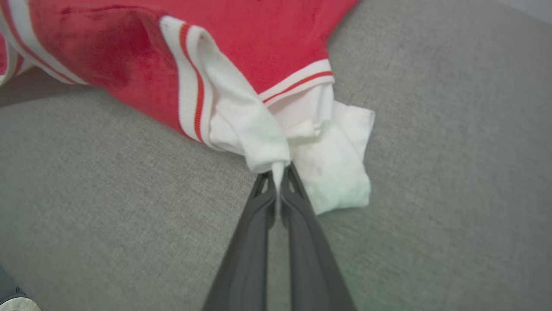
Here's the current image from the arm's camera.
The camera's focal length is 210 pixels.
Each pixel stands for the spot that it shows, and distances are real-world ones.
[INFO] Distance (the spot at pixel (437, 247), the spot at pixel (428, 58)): 162 millimetres
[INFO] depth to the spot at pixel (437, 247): 125 millimetres
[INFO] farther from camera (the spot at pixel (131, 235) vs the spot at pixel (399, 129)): the spot at pixel (399, 129)
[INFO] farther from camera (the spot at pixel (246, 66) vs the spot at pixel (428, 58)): the spot at pixel (428, 58)
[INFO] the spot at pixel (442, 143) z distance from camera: 154 millimetres
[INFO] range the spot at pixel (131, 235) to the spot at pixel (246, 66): 131 millimetres
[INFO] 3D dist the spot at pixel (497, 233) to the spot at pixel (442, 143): 68 millimetres
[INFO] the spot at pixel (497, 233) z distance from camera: 131 millimetres
